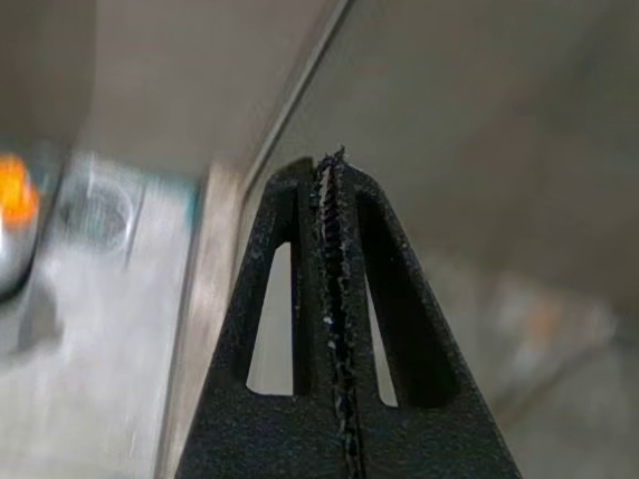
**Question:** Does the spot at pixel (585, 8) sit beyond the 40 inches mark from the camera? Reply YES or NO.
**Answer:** NO.

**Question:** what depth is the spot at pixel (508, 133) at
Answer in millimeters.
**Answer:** 740

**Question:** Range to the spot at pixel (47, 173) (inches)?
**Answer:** 33.2

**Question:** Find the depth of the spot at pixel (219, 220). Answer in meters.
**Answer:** 0.836

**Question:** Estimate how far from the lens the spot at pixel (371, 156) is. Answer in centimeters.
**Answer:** 76.7

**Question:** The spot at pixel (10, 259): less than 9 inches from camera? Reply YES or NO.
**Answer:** NO.

